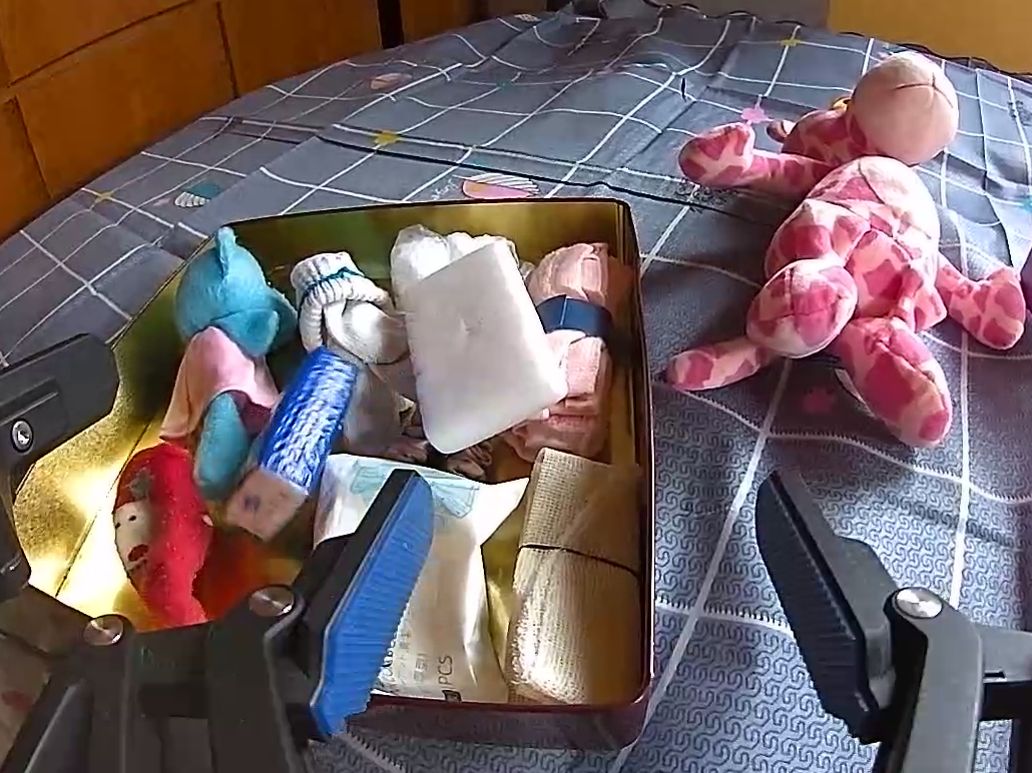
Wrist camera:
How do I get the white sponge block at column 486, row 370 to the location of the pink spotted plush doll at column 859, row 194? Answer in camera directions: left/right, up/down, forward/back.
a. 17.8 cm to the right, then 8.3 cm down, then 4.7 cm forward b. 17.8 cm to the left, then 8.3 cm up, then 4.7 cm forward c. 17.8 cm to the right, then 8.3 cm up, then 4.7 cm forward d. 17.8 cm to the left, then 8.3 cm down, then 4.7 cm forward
c. 17.8 cm to the right, then 8.3 cm up, then 4.7 cm forward
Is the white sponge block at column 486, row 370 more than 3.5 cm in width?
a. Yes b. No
a. Yes
